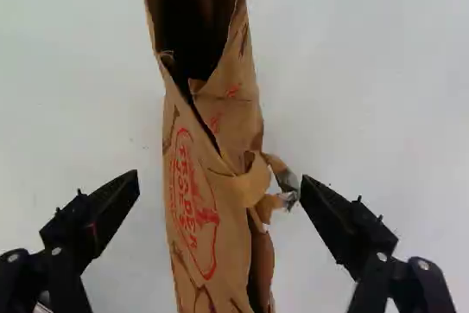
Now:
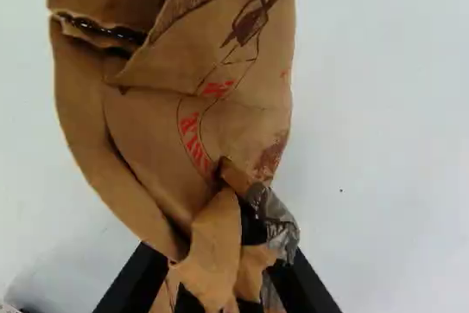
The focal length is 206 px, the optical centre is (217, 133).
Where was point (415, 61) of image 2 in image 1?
[399, 66]
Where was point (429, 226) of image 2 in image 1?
[414, 219]
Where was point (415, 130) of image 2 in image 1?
[399, 128]
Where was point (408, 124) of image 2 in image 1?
[393, 123]
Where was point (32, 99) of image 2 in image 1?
[46, 101]
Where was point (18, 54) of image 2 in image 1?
[34, 60]
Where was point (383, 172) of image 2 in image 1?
[370, 168]
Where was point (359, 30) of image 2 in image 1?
[346, 37]
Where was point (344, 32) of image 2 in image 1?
[332, 39]
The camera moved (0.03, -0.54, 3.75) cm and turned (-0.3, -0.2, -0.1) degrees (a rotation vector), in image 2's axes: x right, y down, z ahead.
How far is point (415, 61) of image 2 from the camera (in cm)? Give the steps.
Same point in image 1: (399, 66)
Lens distortion: too large to triangulate
Depth: about 41.2 cm
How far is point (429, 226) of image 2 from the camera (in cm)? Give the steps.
Same point in image 1: (414, 219)
Lens distortion: too large to triangulate
Depth: about 45.9 cm
